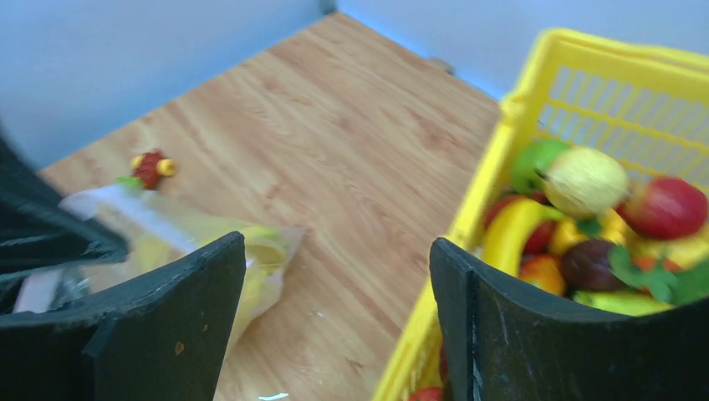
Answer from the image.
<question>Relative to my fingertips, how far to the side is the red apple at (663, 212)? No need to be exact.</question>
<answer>34 centimeters to the right.</answer>
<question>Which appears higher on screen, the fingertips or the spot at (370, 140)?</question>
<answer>The spot at (370, 140).</answer>
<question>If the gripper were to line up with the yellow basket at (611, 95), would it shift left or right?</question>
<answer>Right.</answer>
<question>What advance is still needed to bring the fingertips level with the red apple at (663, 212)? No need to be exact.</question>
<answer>15 centimeters.</answer>
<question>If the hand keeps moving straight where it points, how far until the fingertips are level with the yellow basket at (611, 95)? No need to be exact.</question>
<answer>25 centimeters.</answer>
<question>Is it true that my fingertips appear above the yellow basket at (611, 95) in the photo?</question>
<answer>No.</answer>
